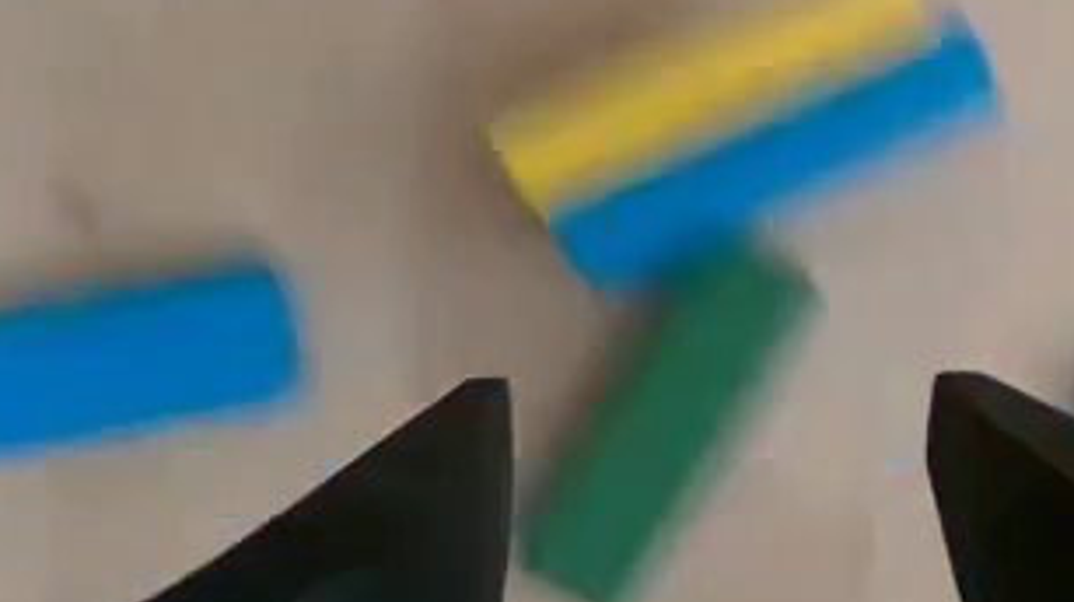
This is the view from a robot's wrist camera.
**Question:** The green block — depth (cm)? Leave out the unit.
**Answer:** 20.5

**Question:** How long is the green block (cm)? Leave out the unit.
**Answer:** 7.4

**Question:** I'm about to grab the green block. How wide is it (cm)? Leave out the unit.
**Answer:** 2.5

